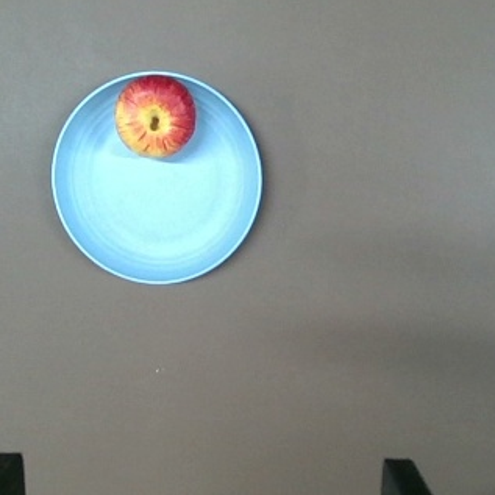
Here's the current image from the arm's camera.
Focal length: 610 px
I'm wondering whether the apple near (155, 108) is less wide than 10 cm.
yes
